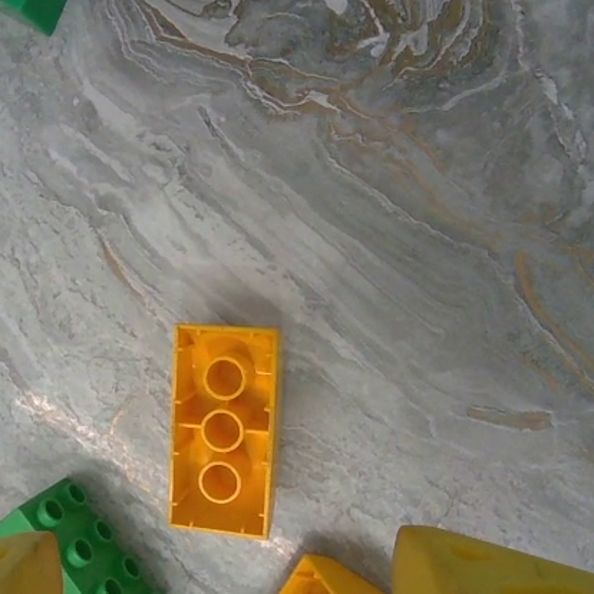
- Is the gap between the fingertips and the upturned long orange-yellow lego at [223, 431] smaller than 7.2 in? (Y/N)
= Y.
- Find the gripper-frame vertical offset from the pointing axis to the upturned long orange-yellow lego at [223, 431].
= 1.0 in down.
